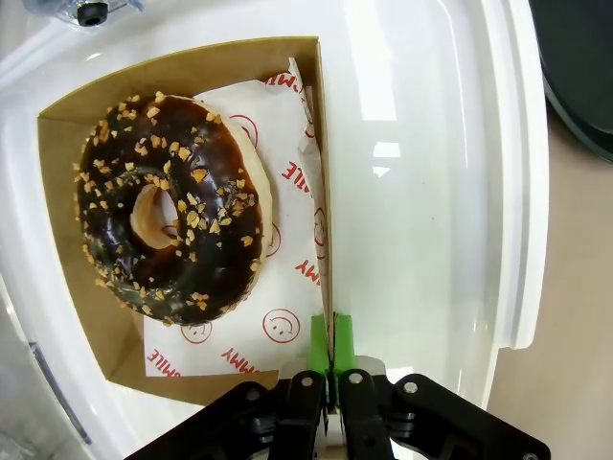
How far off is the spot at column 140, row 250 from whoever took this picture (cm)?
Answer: 12.7 cm
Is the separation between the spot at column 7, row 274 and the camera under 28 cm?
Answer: yes
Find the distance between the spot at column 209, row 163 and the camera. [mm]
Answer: 108 mm
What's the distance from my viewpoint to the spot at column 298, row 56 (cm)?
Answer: 11.1 cm
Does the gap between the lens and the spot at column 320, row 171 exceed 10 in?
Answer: no
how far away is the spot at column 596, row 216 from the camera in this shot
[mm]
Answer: 125 mm
